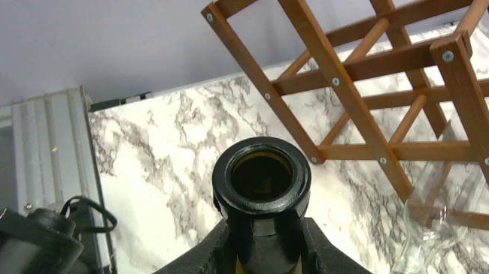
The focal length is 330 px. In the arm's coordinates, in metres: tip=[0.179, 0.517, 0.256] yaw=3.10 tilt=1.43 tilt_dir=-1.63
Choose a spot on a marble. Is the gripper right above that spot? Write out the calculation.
Marble: at (162, 137)
Spot straight below the gripper: (271, 223)
Gap right in the picture ≈ -0.143 m
Gap up in the picture ≈ 0.229 m
Picture right, in the arm's axes = (cos(yaw), sin(yaw)) = (cos(3.10), sin(3.10)) = (-0.999, 0.042)
Picture up, in the arm's axes = (-sin(yaw), cos(yaw)) = (-0.042, -0.999)
Move = gap right × picture right + gap up × picture up = -0.143 × (-0.999, 0.042) + 0.229 × (-0.042, -0.999) = (0.133, -0.235) m
Goal = tip + move = (0.179, 0.517) + (0.133, -0.235) = (0.312, 0.282) m
Distance to move = √(0.133² + (-0.235)²) = 0.270 m
Lined up (within 0.02 m)? 0.270 ≥ 0.02, so no
